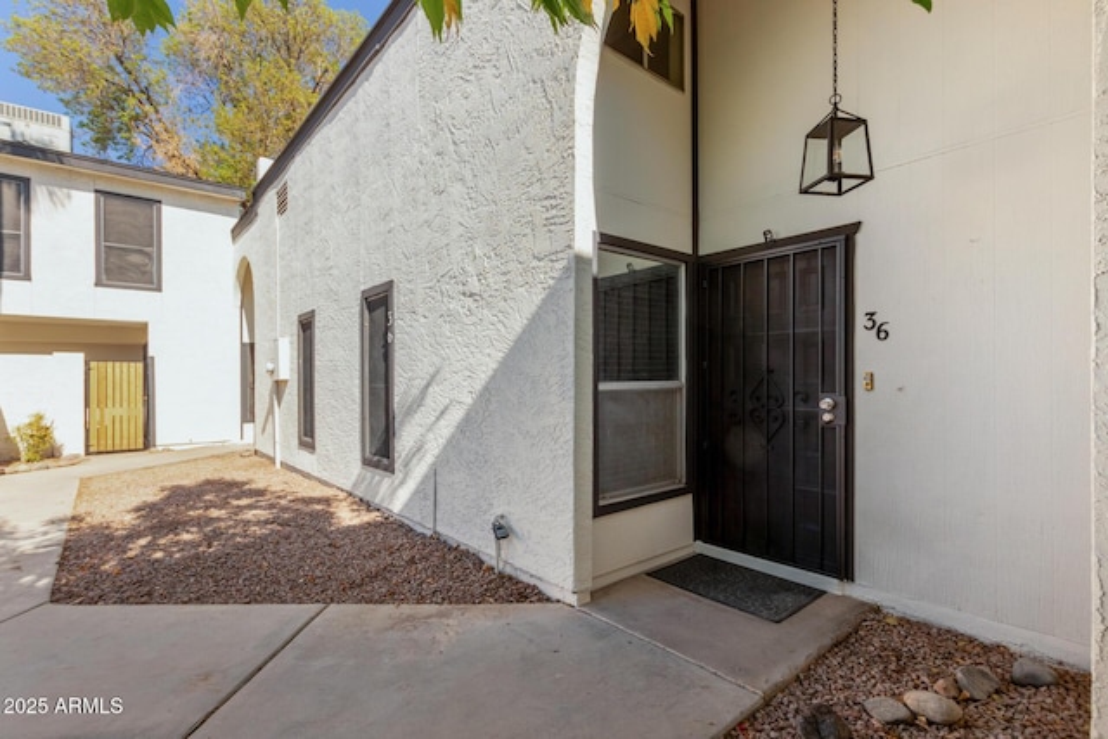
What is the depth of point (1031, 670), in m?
2.613
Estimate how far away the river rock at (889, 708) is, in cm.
238.9
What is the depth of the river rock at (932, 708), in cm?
237.5
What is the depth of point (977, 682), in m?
2.568
